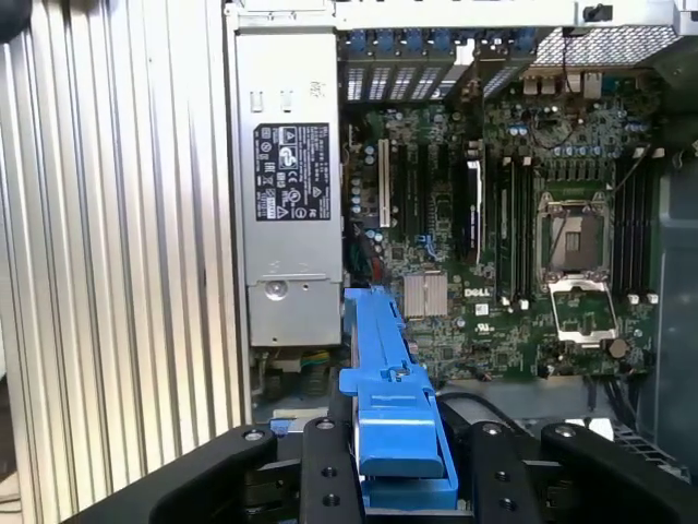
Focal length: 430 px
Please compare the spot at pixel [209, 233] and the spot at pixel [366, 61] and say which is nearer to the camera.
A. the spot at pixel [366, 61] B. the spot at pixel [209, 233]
A. the spot at pixel [366, 61]
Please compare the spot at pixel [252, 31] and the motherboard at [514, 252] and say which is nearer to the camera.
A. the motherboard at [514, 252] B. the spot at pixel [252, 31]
B. the spot at pixel [252, 31]
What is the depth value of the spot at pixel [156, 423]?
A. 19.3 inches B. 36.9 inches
A. 19.3 inches
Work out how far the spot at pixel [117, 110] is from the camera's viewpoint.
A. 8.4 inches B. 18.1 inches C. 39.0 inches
B. 18.1 inches
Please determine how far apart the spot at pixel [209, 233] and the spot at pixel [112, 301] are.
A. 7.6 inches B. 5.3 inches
B. 5.3 inches
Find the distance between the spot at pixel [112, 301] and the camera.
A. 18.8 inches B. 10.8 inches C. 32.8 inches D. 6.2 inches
A. 18.8 inches
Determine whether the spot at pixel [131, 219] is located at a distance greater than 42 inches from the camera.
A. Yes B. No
B. No
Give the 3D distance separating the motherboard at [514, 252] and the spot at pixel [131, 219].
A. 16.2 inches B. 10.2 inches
A. 16.2 inches
